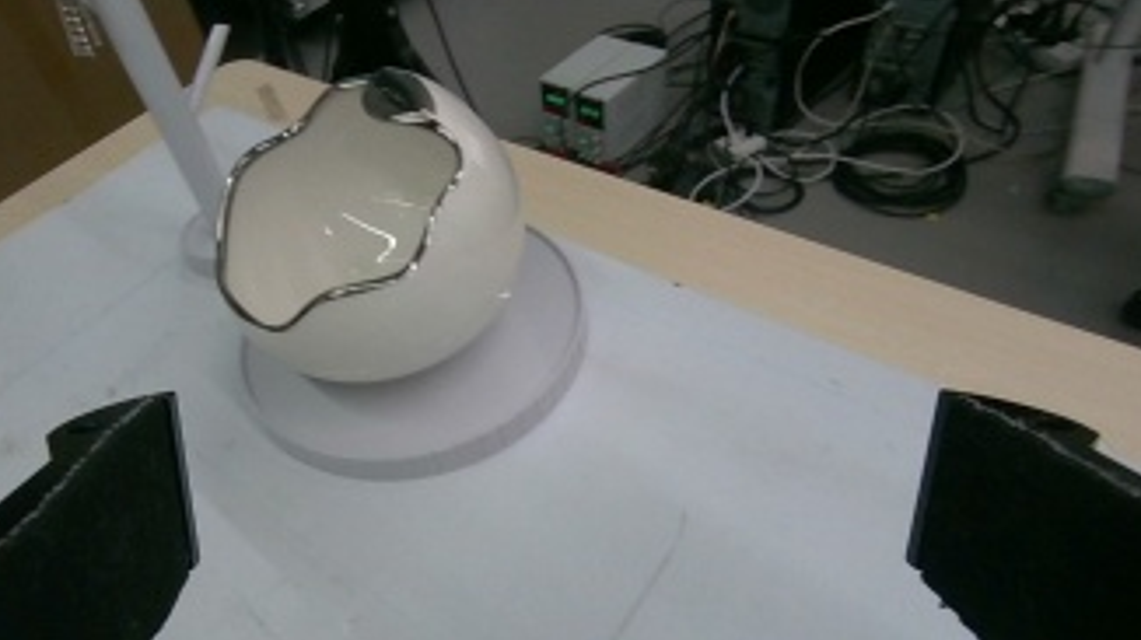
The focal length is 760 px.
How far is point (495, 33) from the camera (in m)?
2.03
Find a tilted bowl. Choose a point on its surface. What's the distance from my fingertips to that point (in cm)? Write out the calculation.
Where the fingertips would meet: pixel (528, 435), depth ≈ 11.2 cm
Tilted bowl: pixel (365, 225), depth ≈ 36.9 cm
Ahead = object depth − fingertip depth = 36.9 − 11.2 = 25.7 cm
Right of the fingertips ≈ -5.9 cm
Down from the fingertips ≈ -8.7 cm
Straight-line distance = √(ahead² + right² + down²) = √(25.7² + (-5.9)² + (-8.7)²) = 27.8 cm
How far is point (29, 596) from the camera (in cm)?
6.3
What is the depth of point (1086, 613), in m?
0.07
